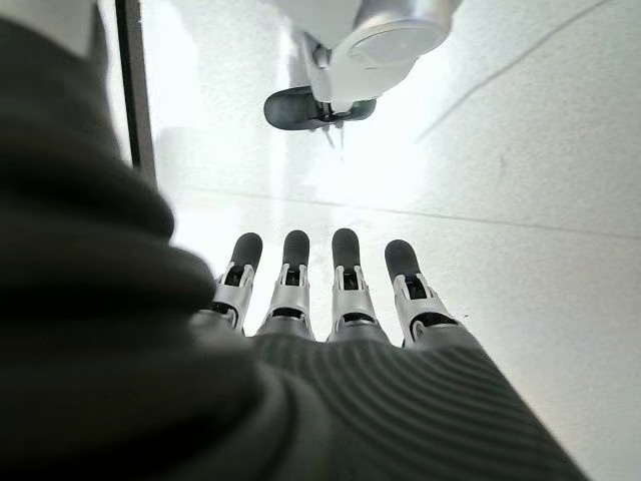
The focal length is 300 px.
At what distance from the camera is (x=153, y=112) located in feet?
1.773

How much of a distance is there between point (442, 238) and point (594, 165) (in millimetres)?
251

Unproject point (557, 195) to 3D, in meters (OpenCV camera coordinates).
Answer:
(0.437, -0.080, 0.491)

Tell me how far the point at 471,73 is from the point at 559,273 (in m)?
0.382

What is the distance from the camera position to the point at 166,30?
1.629 ft

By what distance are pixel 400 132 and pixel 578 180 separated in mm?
297

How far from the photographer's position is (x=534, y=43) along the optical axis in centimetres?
43.5

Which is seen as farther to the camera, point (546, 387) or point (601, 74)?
point (546, 387)

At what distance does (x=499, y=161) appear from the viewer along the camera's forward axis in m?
0.494

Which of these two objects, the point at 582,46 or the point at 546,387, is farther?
the point at 546,387

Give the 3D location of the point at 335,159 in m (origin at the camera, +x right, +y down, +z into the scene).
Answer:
(0.073, -0.151, 0.535)

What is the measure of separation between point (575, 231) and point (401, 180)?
0.305 meters

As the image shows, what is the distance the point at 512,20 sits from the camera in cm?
43.1

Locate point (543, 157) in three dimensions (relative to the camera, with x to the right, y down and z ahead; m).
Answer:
(0.403, -0.139, 0.478)

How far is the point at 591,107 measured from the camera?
0.444 meters

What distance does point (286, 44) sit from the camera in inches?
19.12

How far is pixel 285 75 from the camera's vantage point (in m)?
0.500

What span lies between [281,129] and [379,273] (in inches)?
13.05

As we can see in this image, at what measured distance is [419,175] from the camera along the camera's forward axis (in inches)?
20.59

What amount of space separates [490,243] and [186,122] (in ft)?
1.945
